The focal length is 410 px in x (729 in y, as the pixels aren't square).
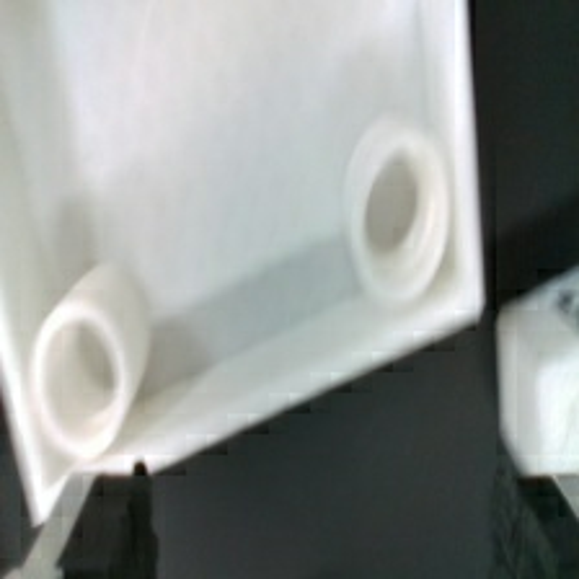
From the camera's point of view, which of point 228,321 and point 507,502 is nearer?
point 507,502

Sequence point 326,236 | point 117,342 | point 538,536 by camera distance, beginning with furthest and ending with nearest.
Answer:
1. point 326,236
2. point 117,342
3. point 538,536

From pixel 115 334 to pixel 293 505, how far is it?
3.52 inches

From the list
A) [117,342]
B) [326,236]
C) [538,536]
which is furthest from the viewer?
[326,236]

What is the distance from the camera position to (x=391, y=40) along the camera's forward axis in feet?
0.512

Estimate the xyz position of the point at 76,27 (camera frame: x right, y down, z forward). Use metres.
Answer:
(-0.079, -0.053, 0.149)

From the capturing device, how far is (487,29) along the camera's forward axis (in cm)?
15.8

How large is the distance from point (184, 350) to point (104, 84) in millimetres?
65

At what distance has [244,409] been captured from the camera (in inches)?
5.99

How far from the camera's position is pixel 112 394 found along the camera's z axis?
169 millimetres

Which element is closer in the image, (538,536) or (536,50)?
(538,536)

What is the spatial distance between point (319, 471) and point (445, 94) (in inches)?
4.10

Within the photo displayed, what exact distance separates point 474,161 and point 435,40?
0.034 metres

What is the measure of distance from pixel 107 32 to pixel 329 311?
0.342 feet

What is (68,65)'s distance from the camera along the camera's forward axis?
151 mm

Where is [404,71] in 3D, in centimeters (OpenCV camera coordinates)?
(4.3, -4.7, 15.8)

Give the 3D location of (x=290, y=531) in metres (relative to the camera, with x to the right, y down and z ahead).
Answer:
(-0.001, 0.064, 0.190)

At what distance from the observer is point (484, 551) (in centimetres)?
19.9

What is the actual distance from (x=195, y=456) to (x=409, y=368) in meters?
0.097

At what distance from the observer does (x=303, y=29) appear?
0.153 metres

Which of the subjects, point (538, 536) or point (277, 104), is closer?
point (538, 536)

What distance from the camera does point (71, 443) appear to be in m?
0.147

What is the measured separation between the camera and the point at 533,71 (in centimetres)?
16.2
